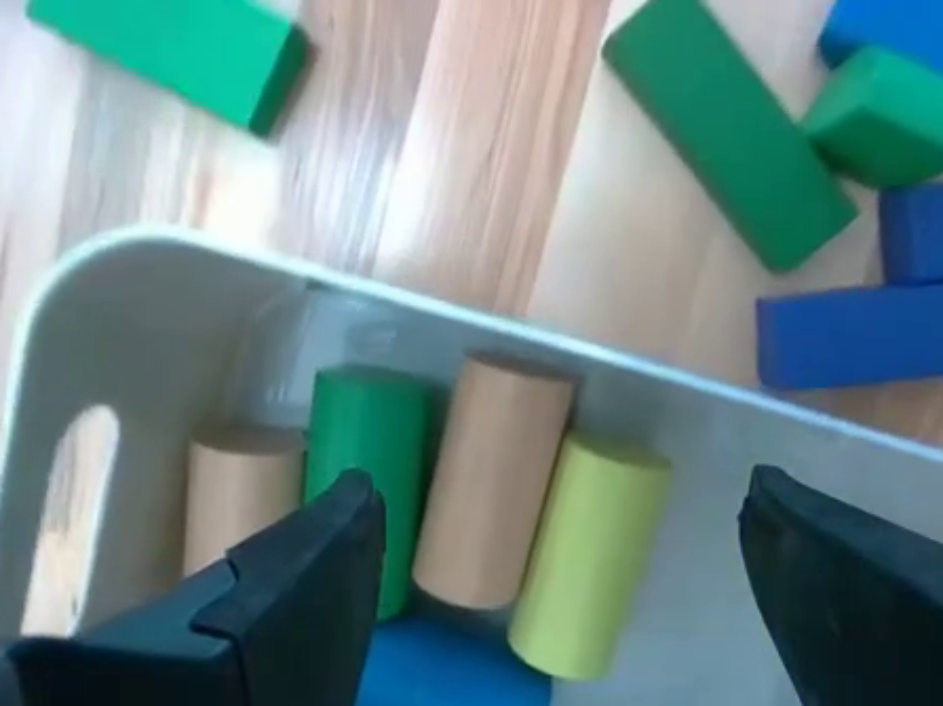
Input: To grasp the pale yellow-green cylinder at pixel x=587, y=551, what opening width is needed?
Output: ~2.9 cm
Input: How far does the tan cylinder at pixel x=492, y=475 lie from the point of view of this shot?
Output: ~16.5 cm
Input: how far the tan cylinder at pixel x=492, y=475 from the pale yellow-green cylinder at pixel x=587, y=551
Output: ~3.0 cm
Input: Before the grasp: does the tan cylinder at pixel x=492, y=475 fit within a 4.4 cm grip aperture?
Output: Yes
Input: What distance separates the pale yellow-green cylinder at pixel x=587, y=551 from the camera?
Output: ~16.8 cm
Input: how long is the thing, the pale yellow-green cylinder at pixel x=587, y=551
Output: ~6.1 cm
